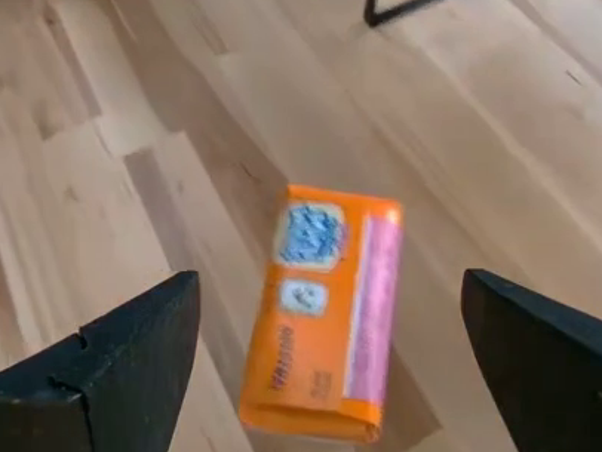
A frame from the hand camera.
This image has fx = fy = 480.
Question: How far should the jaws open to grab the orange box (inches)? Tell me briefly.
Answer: It's about 1.5 inches across.

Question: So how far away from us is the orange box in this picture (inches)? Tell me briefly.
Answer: Approximately 5.3 inches.

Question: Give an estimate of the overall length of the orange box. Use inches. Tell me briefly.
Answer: Maybe 2.8 inches.

